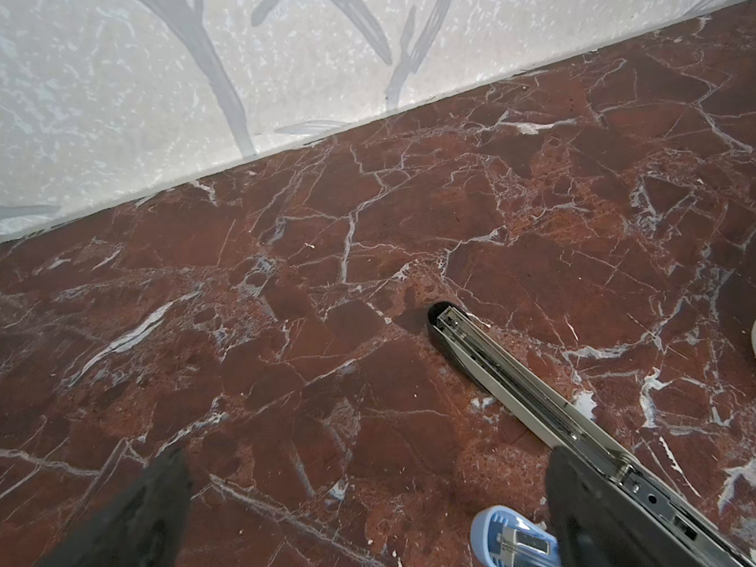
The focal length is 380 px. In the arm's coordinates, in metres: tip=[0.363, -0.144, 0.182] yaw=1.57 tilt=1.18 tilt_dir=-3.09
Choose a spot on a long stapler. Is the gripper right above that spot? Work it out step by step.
Long stapler: at (516, 380)
Spot straight below the gripper: (400, 546)
Gap right in the picture ≈ 0.083 m
Gap up in the picture ≈ 0.078 m
Picture right, in the arm's axes = (cos(yaw), sin(yaw)) = (cos(1.57), sin(1.57)) = (0.001, 1.000)
Picture up, in the arm's axes = (-sin(yaw), cos(yaw)) = (-1.000, 0.001)
Move = gap right · picture right + gap up · picture up = 0.083 · (0.001, 1.000) + 0.078 · (-1.000, 0.001) = (-0.078, 0.083) m
Goal = tip + move = (0.363, -0.144) + (-0.078, 0.083) = (0.285, -0.061) m
Distance to move = √((-0.078)² + 0.083²) = 0.114 m
Lined up (within 0.02 m)? 0.114 ≥ 0.02, so no
